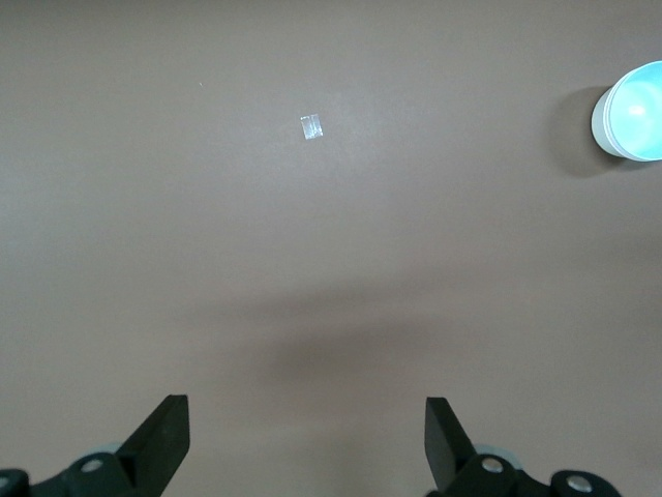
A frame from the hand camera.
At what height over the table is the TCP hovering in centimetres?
41.3
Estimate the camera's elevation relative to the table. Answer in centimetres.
56.8
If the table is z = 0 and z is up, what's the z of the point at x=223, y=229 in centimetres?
0.0
